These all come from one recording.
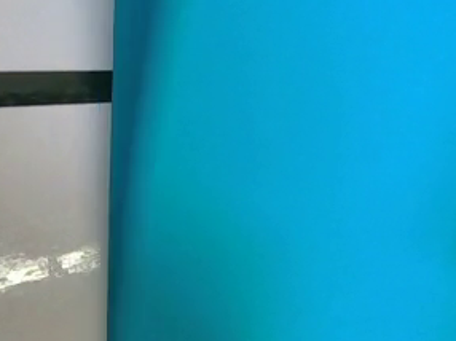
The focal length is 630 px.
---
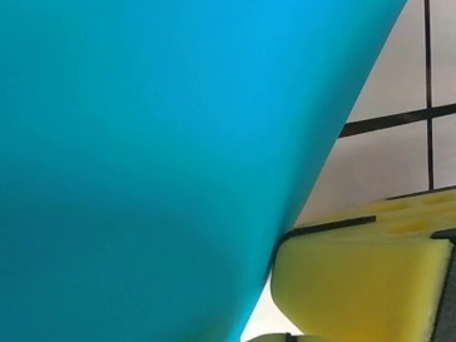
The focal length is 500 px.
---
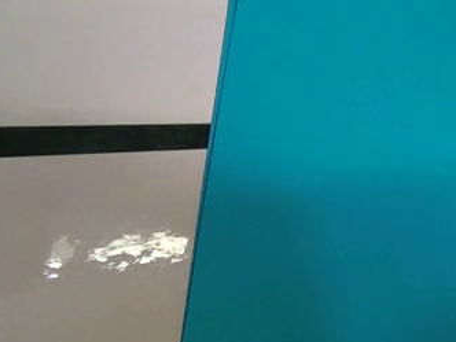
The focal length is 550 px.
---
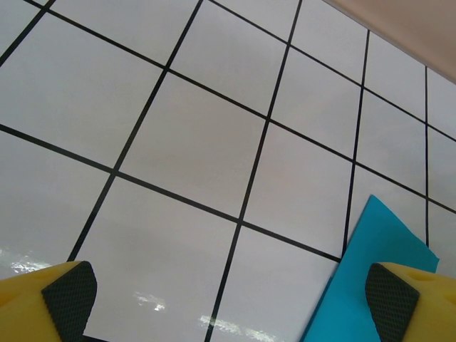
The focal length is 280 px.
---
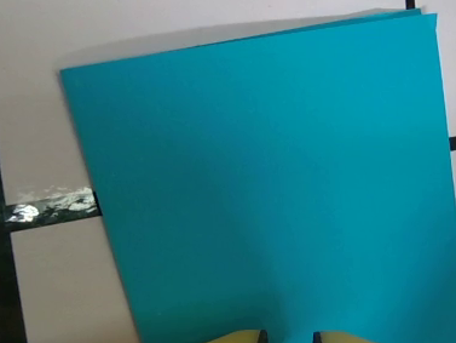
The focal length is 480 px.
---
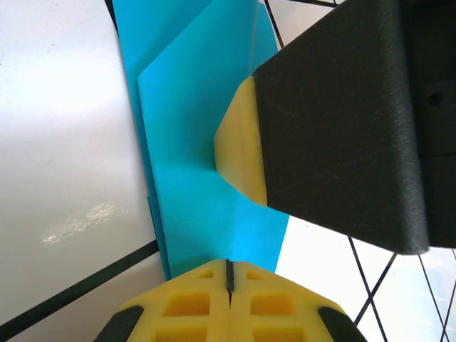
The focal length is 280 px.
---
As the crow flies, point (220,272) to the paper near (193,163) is 1.7 inches.
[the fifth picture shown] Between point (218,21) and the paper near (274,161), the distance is 1.2 inches.
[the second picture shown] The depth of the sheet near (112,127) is 2.7 inches.
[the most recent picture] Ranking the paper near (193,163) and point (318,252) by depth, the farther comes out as point (318,252).
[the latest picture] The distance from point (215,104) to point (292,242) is 3.0 inches.
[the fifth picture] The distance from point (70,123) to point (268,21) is 1.7 inches.
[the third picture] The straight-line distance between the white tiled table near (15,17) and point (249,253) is 1.9 inches.
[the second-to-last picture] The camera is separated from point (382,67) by 4.5 inches.
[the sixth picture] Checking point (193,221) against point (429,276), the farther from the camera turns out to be point (429,276).
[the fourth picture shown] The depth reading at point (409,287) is 2.9 inches.
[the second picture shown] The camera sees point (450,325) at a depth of 3.3 inches.
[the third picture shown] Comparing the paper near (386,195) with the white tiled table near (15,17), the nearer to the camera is the white tiled table.
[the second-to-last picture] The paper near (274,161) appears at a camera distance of 3.8 inches.
